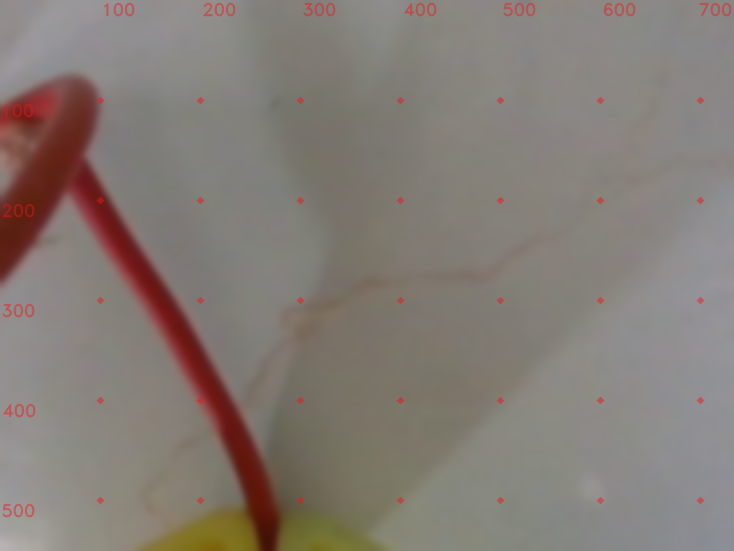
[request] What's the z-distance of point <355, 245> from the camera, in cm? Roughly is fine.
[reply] 9
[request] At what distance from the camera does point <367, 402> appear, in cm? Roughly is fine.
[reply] 9
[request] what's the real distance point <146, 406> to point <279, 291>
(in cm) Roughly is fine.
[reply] 2
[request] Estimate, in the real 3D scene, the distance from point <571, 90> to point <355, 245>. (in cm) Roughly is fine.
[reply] 3
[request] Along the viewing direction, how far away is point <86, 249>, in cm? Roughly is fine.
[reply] 8
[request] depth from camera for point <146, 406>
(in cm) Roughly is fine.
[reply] 9
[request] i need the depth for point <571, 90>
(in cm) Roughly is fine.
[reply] 9
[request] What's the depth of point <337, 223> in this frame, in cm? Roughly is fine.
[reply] 9
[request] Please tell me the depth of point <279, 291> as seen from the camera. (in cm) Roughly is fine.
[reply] 9
